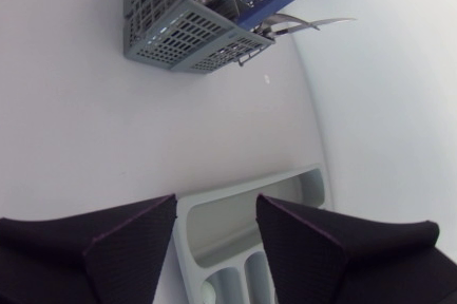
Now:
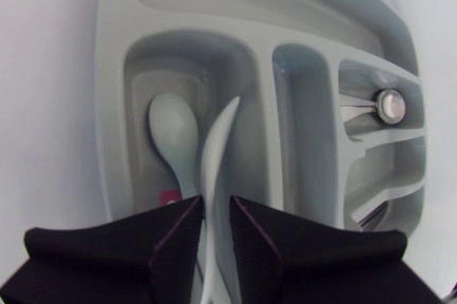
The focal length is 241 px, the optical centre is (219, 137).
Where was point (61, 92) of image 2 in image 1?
[163, 295]
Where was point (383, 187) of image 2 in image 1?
hidden
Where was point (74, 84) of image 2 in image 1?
[167, 290]
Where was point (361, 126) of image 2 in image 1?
hidden
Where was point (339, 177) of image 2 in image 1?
[271, 293]
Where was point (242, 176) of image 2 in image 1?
out of view
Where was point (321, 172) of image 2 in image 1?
[263, 292]
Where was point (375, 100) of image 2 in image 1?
hidden
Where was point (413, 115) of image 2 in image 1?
hidden
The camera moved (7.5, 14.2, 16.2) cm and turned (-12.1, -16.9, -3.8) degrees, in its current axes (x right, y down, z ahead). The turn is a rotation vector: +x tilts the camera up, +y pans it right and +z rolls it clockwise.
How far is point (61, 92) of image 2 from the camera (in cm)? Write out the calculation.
In image 1: (163, 295)
Lens distortion: too large to triangulate
Depth ≈ 9.6 cm
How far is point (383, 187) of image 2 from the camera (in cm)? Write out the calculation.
In image 1: hidden, so can't triangulate
Depth ≈ 21.9 cm
